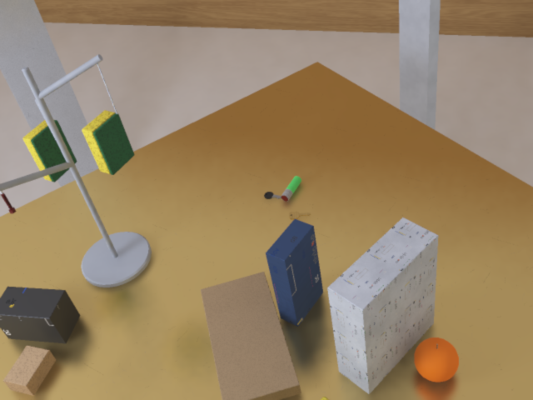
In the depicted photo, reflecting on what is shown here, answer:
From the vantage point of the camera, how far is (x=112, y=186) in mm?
1415

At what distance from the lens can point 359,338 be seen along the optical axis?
84.2 cm

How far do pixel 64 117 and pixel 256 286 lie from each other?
134.0 cm

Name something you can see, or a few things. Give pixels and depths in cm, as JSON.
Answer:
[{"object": "battery", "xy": [291, 188], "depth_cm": 128.5}]

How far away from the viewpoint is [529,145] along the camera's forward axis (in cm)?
224.7

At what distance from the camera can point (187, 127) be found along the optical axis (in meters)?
1.546

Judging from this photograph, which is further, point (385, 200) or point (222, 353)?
point (385, 200)

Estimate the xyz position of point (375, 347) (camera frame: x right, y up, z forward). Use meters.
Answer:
(0.157, -0.214, 0.869)

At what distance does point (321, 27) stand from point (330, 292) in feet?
8.340

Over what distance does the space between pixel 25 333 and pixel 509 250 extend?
2.936ft

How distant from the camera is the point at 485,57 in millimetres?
2731

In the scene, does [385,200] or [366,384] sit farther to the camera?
[385,200]

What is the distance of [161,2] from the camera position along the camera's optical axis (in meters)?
3.390

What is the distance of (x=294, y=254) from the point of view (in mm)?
947

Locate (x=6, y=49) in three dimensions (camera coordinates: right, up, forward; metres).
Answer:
(-0.829, 0.479, 1.913)

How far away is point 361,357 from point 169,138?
33.40 inches

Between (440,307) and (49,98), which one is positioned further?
(49,98)

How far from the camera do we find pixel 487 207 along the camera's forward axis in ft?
3.868
